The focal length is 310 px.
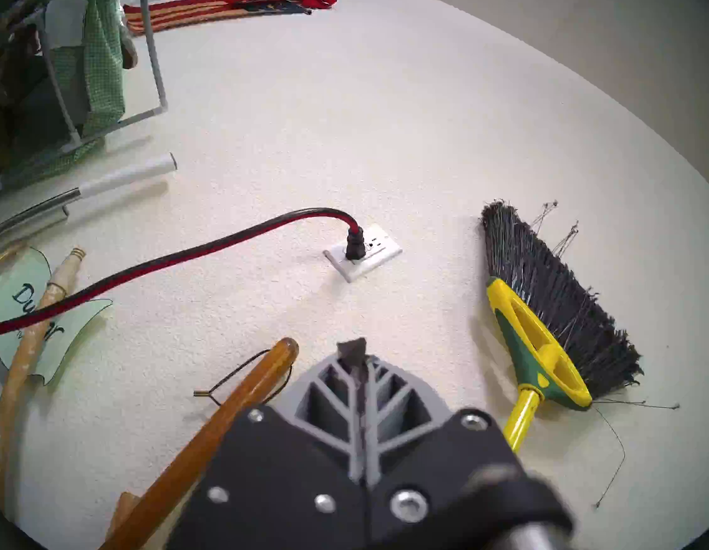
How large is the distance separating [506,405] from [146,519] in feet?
1.385

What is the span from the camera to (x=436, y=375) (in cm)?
39.2

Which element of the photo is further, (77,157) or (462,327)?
(77,157)

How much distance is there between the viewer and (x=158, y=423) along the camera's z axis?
30.8cm

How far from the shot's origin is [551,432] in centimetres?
37.1

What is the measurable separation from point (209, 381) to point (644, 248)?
37.68 inches

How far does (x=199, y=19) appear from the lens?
3.075ft

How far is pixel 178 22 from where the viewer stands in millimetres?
901

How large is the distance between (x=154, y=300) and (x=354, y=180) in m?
0.388

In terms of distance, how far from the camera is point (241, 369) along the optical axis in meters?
0.356

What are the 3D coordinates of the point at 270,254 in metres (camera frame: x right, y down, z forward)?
(-0.125, -0.031, 0.452)

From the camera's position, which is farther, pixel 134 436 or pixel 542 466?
pixel 542 466

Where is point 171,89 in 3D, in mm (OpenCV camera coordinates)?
(-440, -442, 656)

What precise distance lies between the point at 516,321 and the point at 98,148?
2.572ft

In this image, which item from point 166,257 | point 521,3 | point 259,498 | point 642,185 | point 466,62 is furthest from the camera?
point 521,3

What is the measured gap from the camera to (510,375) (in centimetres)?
40.8

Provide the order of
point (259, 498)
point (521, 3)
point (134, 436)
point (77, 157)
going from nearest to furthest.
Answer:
point (259, 498) < point (134, 436) < point (77, 157) < point (521, 3)

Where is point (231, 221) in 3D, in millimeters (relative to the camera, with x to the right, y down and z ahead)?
(-194, -84, 473)

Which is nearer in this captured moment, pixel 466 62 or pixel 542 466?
pixel 542 466

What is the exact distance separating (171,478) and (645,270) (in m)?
0.925

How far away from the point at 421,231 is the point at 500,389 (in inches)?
11.08

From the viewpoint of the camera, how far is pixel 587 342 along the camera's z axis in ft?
1.325

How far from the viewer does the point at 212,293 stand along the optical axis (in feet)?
1.322
